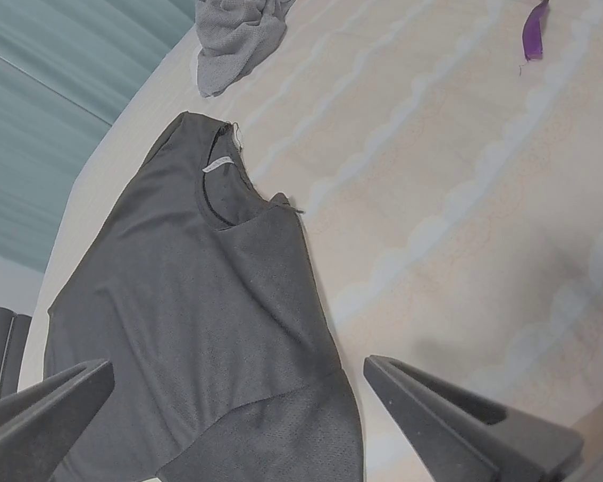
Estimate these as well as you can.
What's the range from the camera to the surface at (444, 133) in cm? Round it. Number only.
17
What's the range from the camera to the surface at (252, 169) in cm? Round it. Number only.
26
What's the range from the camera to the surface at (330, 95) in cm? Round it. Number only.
24
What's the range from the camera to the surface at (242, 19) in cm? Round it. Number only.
32
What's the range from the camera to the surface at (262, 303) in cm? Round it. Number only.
18
